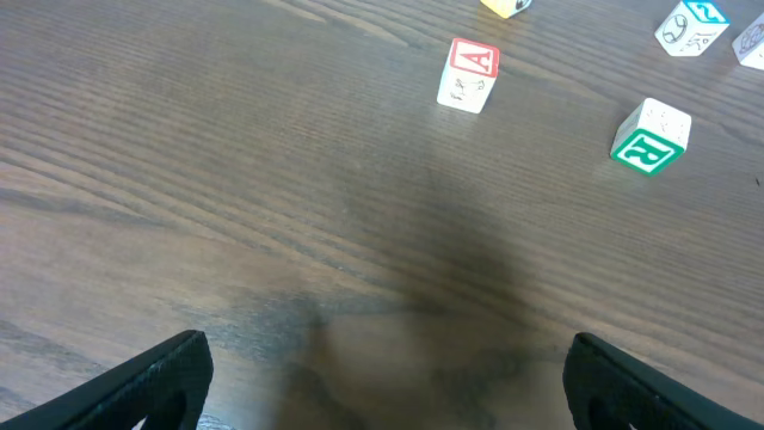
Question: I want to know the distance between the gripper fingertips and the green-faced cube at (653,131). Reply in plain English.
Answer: The green-faced cube at (653,131) is located 22.2 cm from the end effector's fingertips.

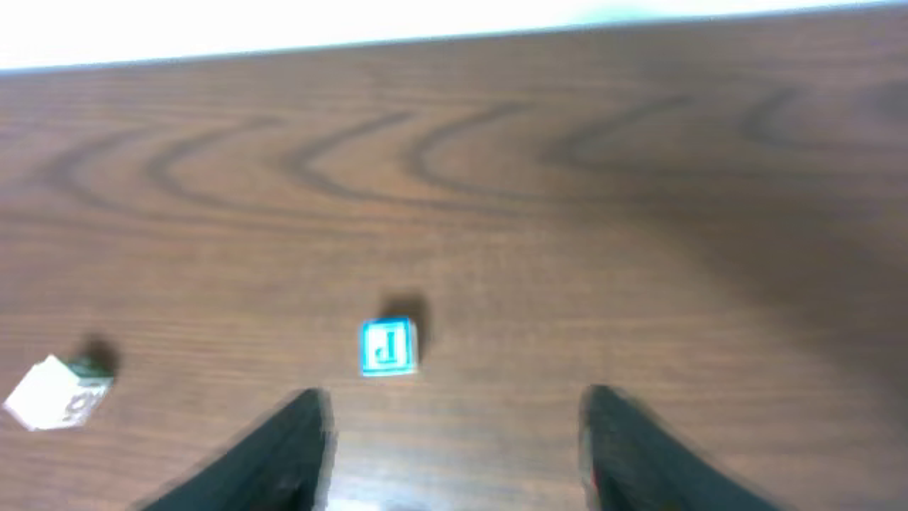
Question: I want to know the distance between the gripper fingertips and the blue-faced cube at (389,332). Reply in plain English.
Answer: The blue-faced cube at (389,332) is located 19.0 cm from the end effector's fingertips.

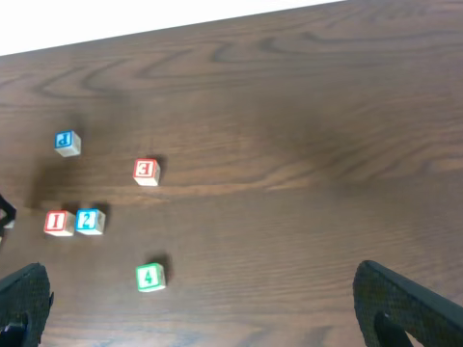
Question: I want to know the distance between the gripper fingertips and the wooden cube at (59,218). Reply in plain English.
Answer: The wooden cube at (59,218) is located 40.2 cm from the end effector's fingertips.

